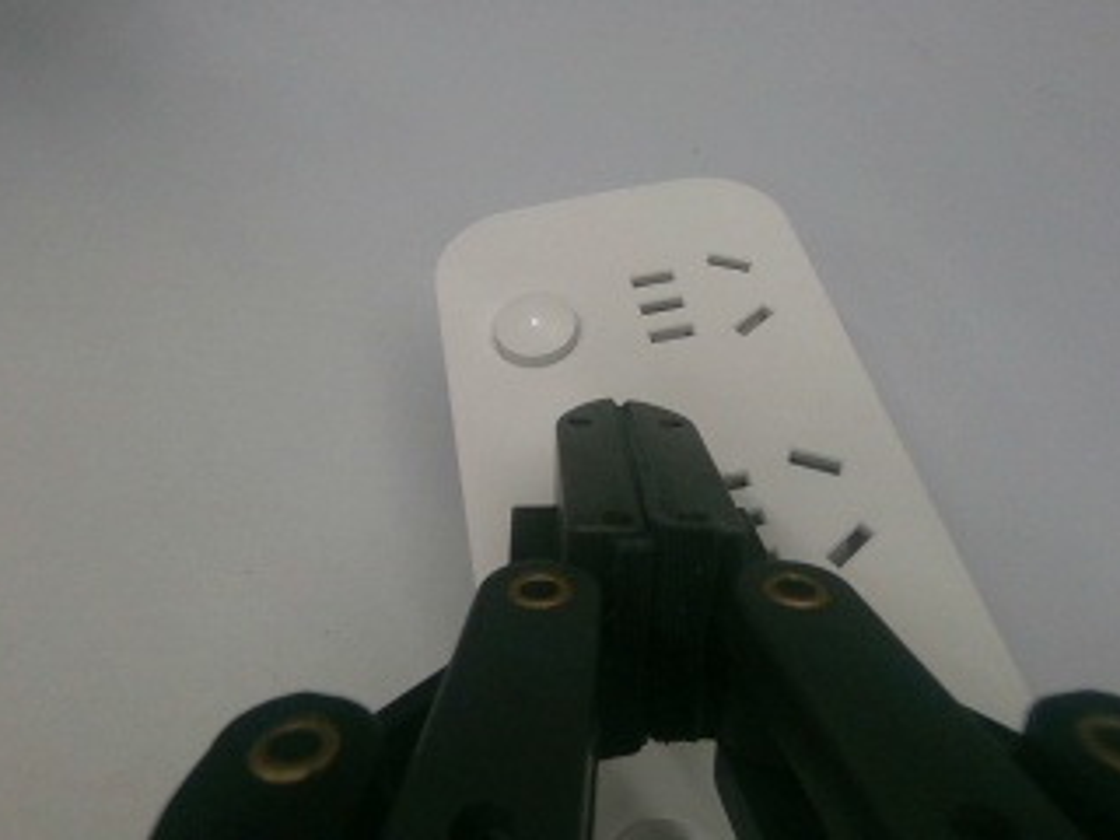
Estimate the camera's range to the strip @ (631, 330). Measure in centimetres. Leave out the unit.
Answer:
13
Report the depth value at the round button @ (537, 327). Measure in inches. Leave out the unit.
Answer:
5
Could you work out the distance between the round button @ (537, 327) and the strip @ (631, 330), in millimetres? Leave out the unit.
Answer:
17
